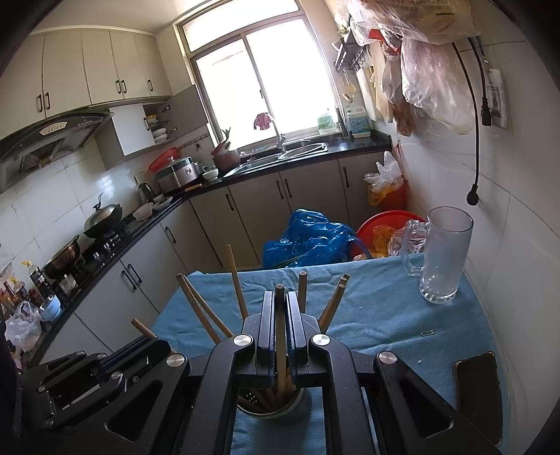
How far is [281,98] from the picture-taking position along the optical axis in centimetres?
153.2

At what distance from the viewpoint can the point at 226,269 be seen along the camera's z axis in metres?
1.829

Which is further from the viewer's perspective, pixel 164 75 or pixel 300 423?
pixel 164 75

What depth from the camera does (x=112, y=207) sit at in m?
1.037

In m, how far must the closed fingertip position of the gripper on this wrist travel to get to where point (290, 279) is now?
0.342

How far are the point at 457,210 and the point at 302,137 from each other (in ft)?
5.382

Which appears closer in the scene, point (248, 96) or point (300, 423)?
point (300, 423)

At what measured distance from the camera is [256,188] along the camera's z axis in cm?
136.2

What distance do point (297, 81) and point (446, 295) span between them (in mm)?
1832

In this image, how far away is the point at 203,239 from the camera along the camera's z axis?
1645mm

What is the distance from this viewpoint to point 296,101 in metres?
1.523

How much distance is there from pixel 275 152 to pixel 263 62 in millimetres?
868

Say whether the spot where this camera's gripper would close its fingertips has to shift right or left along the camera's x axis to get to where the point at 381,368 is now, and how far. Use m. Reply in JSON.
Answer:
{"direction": "right", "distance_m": 0.037}

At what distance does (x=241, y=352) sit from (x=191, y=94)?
7.023 feet

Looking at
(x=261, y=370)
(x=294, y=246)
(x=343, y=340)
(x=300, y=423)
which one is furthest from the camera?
(x=294, y=246)

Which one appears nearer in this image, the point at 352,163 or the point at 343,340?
the point at 343,340

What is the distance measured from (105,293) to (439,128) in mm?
1493

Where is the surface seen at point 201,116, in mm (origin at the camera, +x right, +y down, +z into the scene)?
(-682, -1142, 1640)

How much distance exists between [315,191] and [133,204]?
1477 millimetres

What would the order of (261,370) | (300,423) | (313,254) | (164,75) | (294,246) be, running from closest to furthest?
(261,370)
(300,423)
(313,254)
(294,246)
(164,75)

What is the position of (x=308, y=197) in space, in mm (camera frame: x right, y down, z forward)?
(207, -276, 1325)

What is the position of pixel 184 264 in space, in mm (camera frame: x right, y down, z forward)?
(-633, 157, 1385)

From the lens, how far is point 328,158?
1161 mm

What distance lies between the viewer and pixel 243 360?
7.1 cm

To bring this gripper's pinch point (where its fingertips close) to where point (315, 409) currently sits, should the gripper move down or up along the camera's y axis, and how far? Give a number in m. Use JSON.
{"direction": "down", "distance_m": 0.191}

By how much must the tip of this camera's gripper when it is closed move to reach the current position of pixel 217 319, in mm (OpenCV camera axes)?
(-63, 46, 82)

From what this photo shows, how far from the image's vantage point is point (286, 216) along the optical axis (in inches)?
56.29
